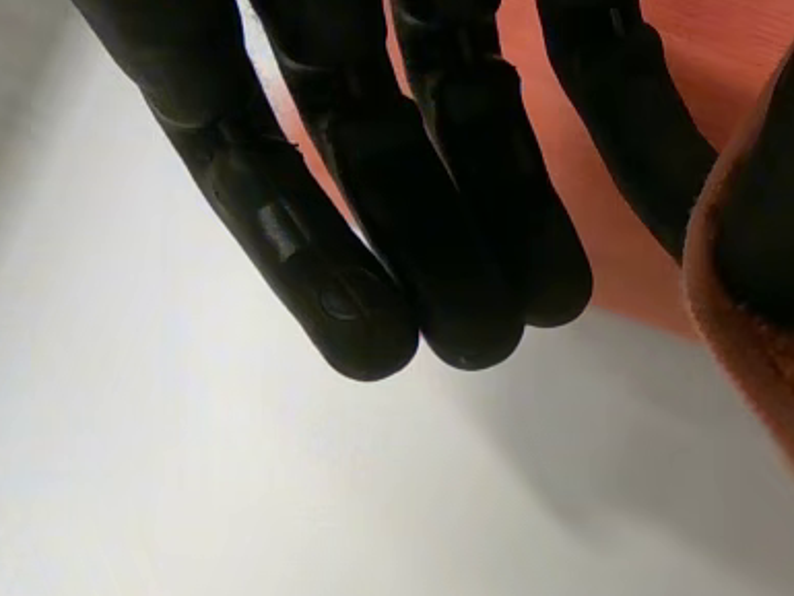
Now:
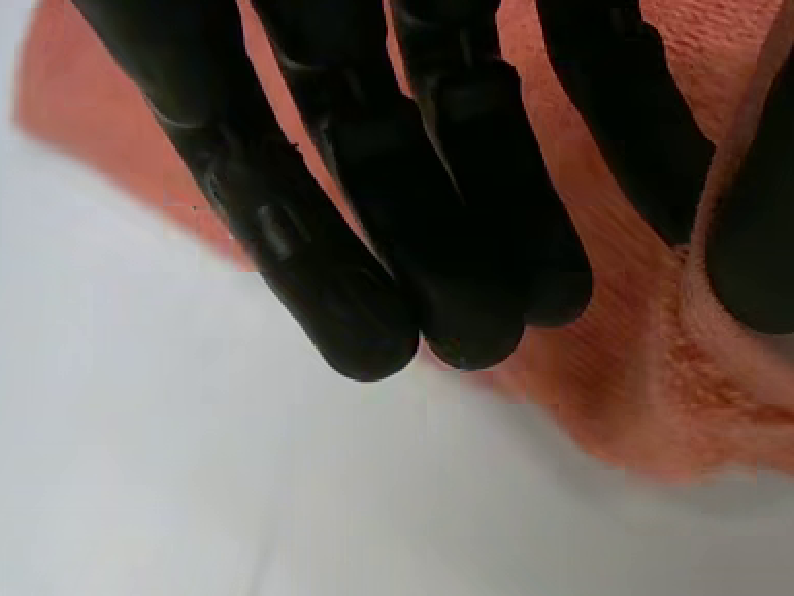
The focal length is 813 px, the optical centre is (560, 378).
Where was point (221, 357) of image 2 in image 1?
[341, 525]
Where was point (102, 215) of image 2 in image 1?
[254, 317]
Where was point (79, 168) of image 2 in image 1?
[245, 259]
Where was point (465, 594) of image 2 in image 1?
out of view
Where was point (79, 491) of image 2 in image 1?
out of view
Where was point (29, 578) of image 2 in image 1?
out of view
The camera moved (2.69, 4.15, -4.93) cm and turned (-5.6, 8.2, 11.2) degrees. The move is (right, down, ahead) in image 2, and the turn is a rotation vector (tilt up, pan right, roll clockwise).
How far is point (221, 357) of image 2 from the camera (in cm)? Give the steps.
In image 1: (341, 525)
Lens distortion: small
Corrected for the turn = (341, 525) rotated by (5.6, -8.2, -11.2) degrees = (242, 502)
Disparity in y = 502 - 357 = 145 px
Pixels from centre = 502 - 378 = 124 px
Depth = (focal length * move down - pixels from centre * move ahead) / disparity = (813 * 4.15 - 124 * (-4.93)) / 145 = (3373.95 - (-611.32)) / 145 = 3985.27 / 145 = 27.5 cm
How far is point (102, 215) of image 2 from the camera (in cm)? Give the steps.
In image 1: (254, 317)
Lens distortion: small
Corrected for the turn = (254, 317) rotated by (5.6, -8.2, -11.2) degrees = (95, 307)
Disparity in y = 307 - 215 = 92 px
Pixels from centre = 307 - 378 = -71 px
Depth = (focal length * move down - pixels from centre * move ahead) / disparity = (813 * 4.15 - (-71) * (-4.93)) / 92 = (3373.95 - 350.03) / 92 = 3023.92 / 92 = 32.9 cm
